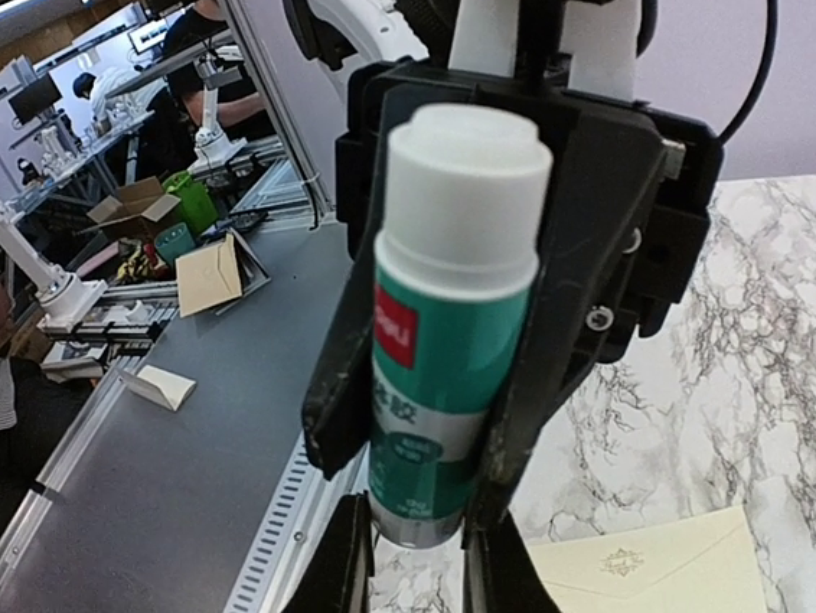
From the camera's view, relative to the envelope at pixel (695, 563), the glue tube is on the left.
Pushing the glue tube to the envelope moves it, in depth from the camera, farther
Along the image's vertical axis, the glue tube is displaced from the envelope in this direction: up.
